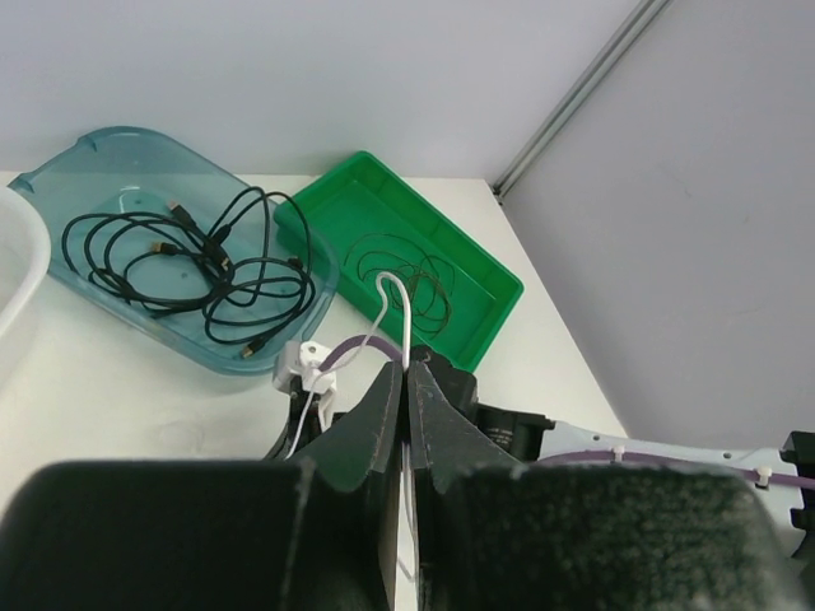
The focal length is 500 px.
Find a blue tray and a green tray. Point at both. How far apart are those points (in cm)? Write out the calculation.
Blue tray: at (117, 168), depth ≈ 66.3 cm
Green tray: at (380, 225), depth ≈ 88.0 cm
Offset in the image plane ≈ 34.1 cm
Depth offset = 88.0 - 66.3 = 21.7 cm
Distance = √(offset in the image plane² + depth offset²) = √(34.1² + 21.7²) = 40.4 cm
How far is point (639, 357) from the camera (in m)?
0.914
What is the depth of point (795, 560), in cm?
34.1
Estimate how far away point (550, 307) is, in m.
0.968
